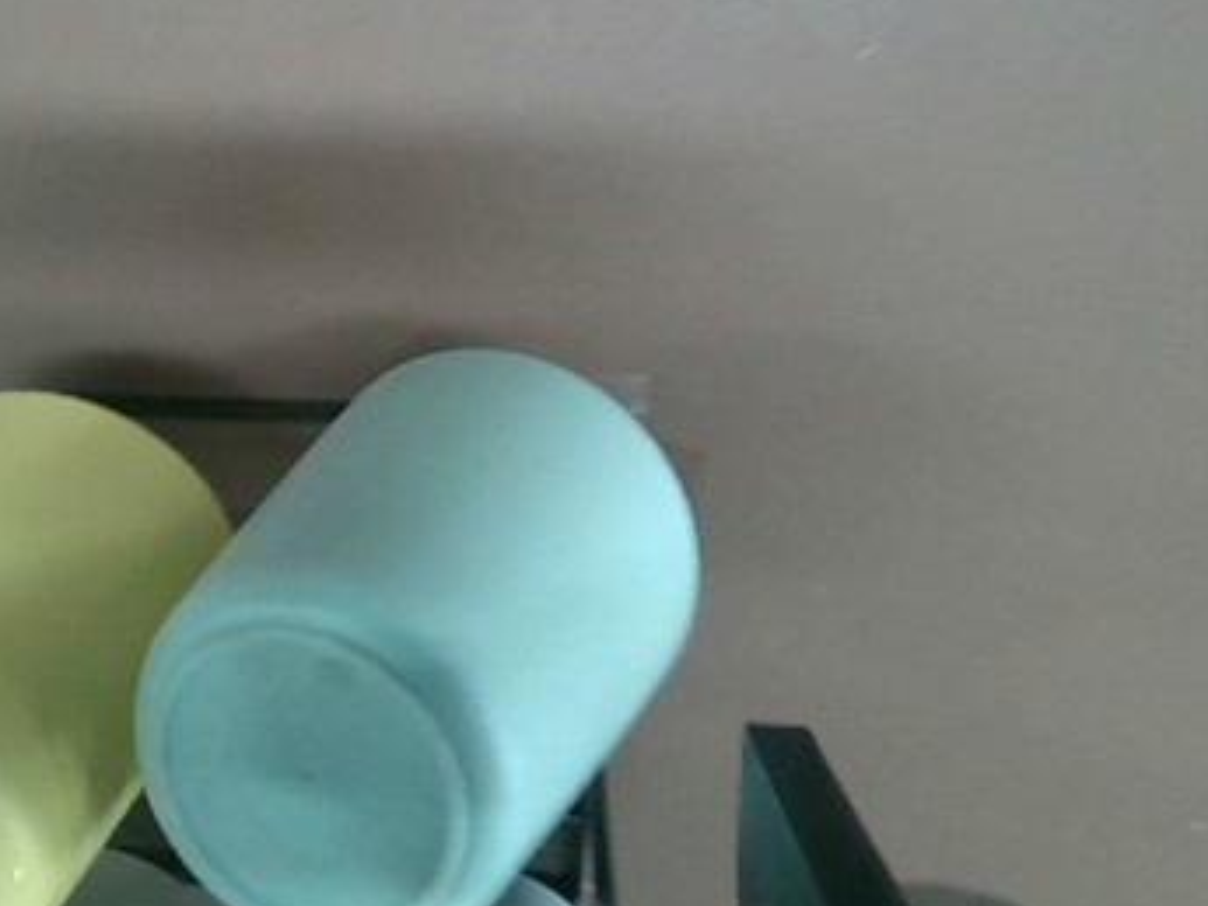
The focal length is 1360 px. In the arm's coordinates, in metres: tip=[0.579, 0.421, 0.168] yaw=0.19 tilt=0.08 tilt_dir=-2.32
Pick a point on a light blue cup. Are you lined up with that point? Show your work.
Light blue cup: at (414, 655)
Where the gripper would land: (367, 691)
Error right in the picture: about 0.007 m
Error up in the picture: about 0.004 m
Picture right, in the arm's axes = (cos(yaw), sin(yaw)) = (cos(0.19), sin(0.19)) = (0.982, 0.189)
Picture up, in the arm's axes = (-sin(yaw), cos(yaw)) = (-0.189, 0.982)
Move = error right * picture right + error up * picture up = 0.007 * (0.982, 0.189) + 0.004 * (-0.189, 0.982) = (0.006, 0.005) m
Target = tip + move = (0.579, 0.421) + (0.006, 0.005) = (0.585, 0.426) m
Distance to move = sqrt(0.006^2 + 0.005^2) = 0.008 m
Lined up (within 0.02 m)? 0.008 < 0.02, so yes
